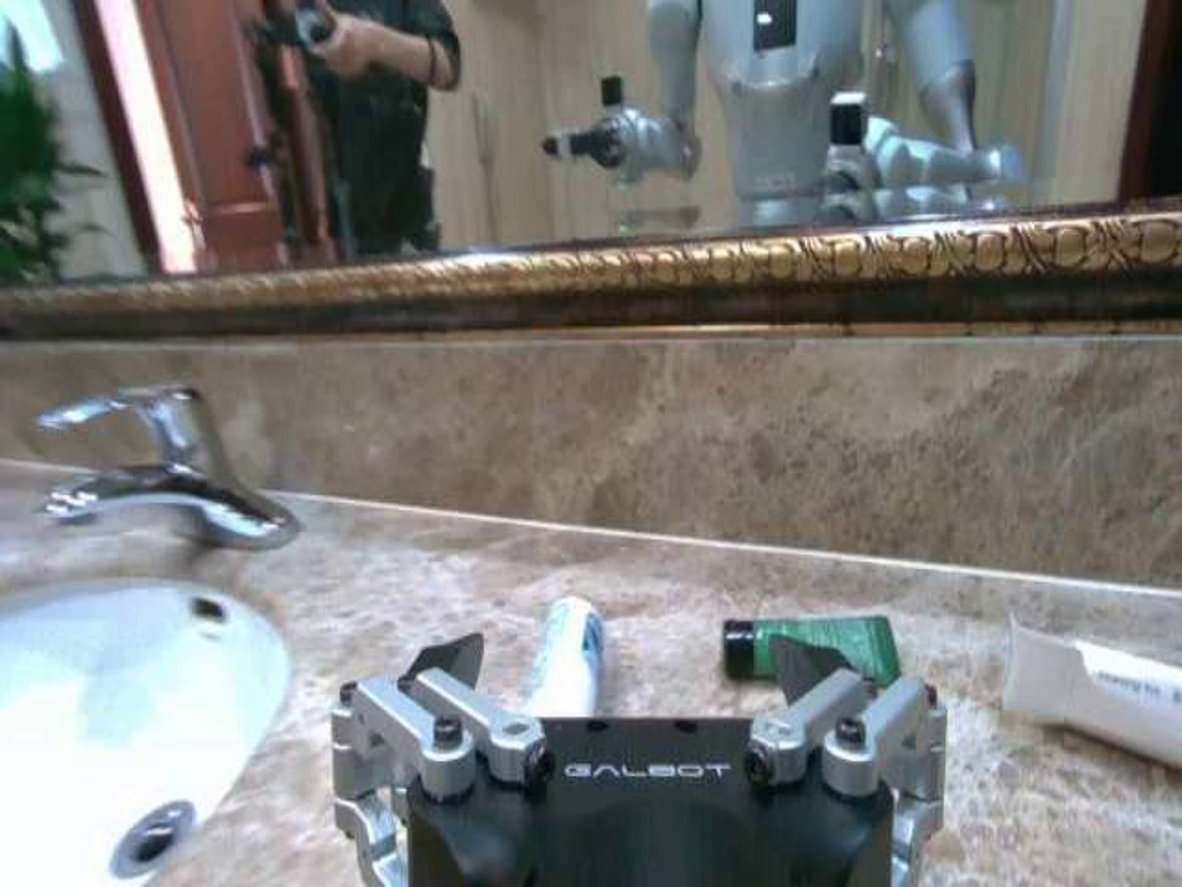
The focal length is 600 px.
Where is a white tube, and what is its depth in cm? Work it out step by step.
Position in the image: (569, 651)
Edge pixels: (539, 651), (603, 666)
Size in pixels = √((603 − 539)² + (666 − 651)²) = 66 px
Physical size ≈ 3.8 cm
Depth = focal length × physical size ÷ size in pixels = 600 × 3.8 ÷ 66 = 34.5 cm
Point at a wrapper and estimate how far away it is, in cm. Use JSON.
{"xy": [1094, 690], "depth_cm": 28.0}
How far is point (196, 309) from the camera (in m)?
0.608
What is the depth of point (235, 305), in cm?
58.4
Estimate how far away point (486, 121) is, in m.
2.654
